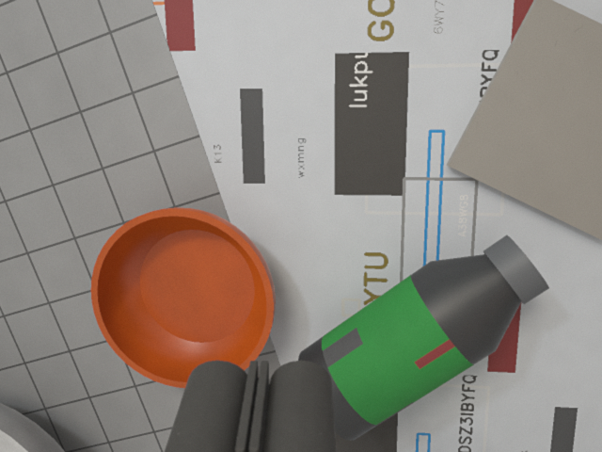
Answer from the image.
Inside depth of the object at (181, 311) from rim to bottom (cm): 2.2cm
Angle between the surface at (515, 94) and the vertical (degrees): 90°
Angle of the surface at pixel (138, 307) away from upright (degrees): 51°
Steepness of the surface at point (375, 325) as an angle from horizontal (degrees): 55°
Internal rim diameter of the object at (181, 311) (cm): 8.7cm
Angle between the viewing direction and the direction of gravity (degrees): 14°
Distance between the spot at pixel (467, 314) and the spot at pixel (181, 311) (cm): 15.1cm
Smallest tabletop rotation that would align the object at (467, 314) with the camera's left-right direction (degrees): 39°
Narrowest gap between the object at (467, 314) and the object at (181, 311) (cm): 1.8cm
